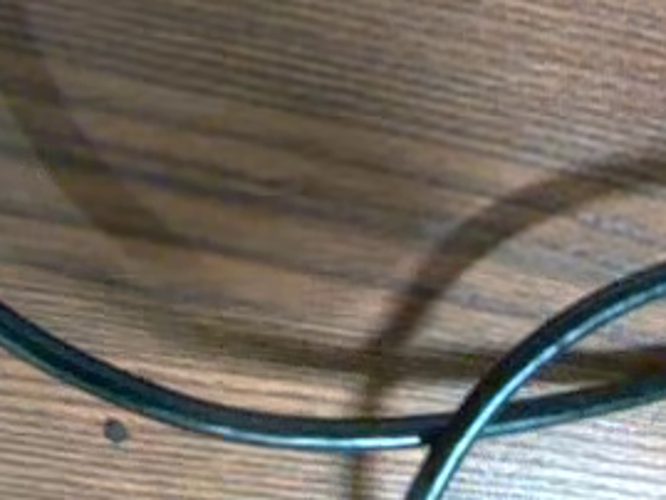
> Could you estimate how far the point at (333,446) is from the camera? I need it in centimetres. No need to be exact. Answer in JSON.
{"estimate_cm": 15}
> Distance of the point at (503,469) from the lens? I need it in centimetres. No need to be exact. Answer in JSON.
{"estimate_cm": 15}
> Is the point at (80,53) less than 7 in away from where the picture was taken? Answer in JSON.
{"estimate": true}
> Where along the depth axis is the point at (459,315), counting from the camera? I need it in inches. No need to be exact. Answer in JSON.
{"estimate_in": 6}
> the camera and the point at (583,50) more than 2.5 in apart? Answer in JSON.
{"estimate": true}
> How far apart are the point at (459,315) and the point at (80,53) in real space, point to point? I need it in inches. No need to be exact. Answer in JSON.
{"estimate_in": 3}
